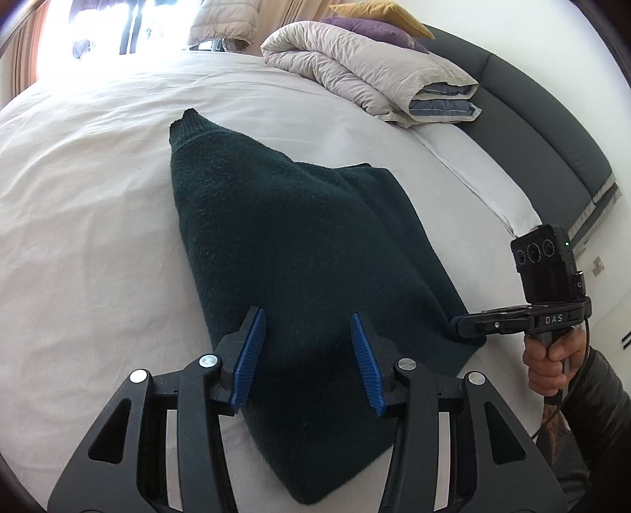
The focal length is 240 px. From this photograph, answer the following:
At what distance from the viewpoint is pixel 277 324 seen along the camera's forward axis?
11.9 centimetres

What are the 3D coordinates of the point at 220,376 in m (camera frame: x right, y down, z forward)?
(-0.029, 0.041, 0.070)

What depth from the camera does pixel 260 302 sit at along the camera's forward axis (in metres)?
0.122

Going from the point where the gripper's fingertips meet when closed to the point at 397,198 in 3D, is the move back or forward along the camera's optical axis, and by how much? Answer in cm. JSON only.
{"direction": "forward", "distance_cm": 10.8}

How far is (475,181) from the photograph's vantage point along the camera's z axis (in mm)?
676

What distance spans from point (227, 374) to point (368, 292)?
4.07 inches

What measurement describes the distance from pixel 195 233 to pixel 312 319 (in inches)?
3.25

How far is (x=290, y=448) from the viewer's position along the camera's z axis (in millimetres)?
89

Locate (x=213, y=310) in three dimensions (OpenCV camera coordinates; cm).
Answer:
(-4.8, 2.8, 11.5)

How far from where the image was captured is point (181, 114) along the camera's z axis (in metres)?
0.247

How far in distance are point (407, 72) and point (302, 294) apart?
2.708 ft

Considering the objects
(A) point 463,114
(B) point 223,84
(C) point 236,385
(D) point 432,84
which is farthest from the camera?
(A) point 463,114

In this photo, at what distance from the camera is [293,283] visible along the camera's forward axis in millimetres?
134

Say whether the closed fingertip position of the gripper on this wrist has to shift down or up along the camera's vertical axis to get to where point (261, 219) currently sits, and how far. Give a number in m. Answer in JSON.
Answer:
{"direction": "up", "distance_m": 0.055}

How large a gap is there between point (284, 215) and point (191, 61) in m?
0.824

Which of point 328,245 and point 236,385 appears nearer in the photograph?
point 236,385

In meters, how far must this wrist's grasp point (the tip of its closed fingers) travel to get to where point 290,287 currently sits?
0.019

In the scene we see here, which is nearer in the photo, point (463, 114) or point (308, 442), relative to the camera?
point (308, 442)

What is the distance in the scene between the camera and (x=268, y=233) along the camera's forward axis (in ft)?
0.469

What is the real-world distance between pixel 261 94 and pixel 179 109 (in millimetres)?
212

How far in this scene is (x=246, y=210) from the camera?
14.3cm

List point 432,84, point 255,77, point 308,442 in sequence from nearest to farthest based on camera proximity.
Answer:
point 308,442, point 255,77, point 432,84

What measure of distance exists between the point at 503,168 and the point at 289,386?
4.298 feet

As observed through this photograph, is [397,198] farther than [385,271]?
Yes

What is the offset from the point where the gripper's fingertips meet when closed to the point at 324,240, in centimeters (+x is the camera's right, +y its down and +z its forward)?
(1.0, -4.3, 2.5)

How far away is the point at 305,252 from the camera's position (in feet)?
0.480

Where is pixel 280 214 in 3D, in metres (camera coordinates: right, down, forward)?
(-0.017, -0.025, 0.152)
